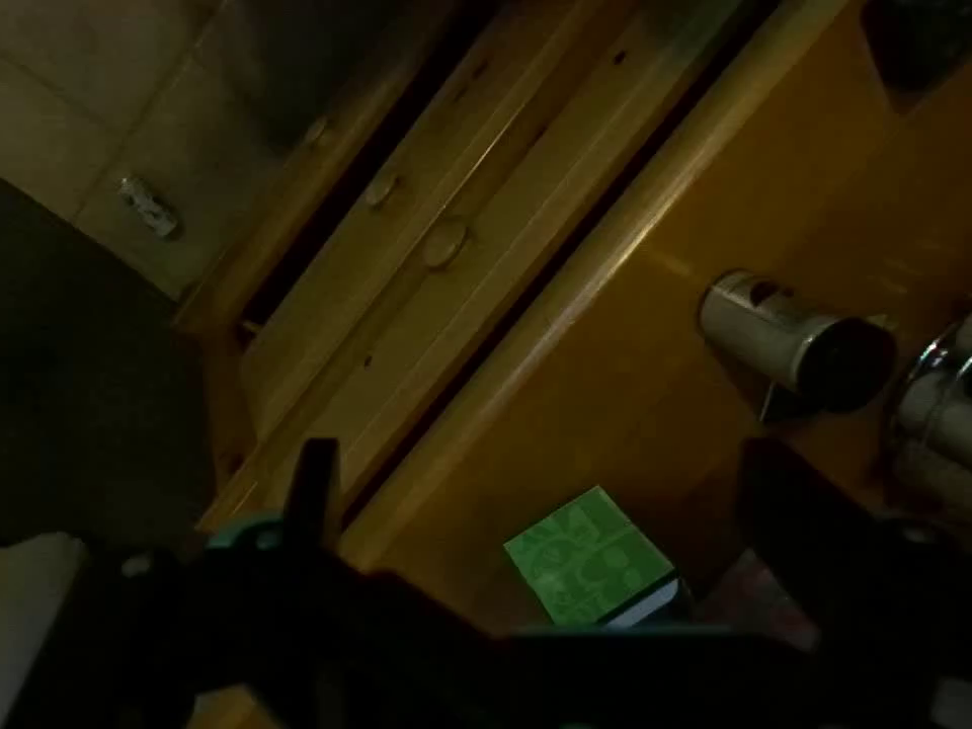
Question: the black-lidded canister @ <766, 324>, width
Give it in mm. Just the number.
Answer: 39

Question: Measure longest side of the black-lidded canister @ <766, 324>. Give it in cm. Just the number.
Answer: 10.0

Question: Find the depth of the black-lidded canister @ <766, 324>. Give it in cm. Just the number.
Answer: 37.2

